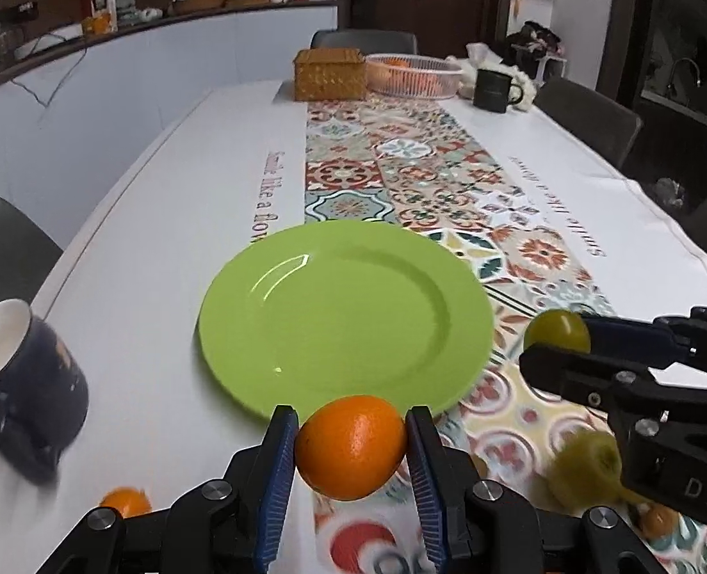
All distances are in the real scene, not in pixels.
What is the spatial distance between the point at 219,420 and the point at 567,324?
21.0cm

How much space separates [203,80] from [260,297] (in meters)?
1.773

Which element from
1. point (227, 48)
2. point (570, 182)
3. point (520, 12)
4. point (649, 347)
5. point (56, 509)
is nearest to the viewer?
point (649, 347)

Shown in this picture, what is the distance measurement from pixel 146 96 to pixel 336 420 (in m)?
1.861

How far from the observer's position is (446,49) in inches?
79.98

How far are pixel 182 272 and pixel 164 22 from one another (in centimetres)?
177.3

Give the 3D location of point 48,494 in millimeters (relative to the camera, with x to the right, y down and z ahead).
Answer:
(-205, 134, 176)

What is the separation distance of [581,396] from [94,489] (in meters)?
0.270

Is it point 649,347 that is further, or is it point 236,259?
point 236,259

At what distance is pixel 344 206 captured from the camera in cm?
43.8

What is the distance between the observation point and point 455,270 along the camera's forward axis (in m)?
0.324

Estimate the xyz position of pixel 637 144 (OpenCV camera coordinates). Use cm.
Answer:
(153.0, -80.9, 162.6)

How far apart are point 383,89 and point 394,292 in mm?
718

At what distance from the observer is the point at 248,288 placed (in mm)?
309

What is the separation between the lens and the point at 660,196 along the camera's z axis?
1.718 meters

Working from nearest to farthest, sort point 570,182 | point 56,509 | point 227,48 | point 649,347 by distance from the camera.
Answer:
1. point 649,347
2. point 56,509
3. point 570,182
4. point 227,48

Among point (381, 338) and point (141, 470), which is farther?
point (381, 338)

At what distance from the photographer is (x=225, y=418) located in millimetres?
236

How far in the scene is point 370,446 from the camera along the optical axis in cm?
10.2

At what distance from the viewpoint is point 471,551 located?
0.058m

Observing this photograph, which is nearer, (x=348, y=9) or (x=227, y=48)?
(x=227, y=48)

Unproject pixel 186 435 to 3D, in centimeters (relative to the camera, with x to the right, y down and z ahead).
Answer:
(-10.8, 9.4, 22.4)

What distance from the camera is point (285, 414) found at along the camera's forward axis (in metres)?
0.108
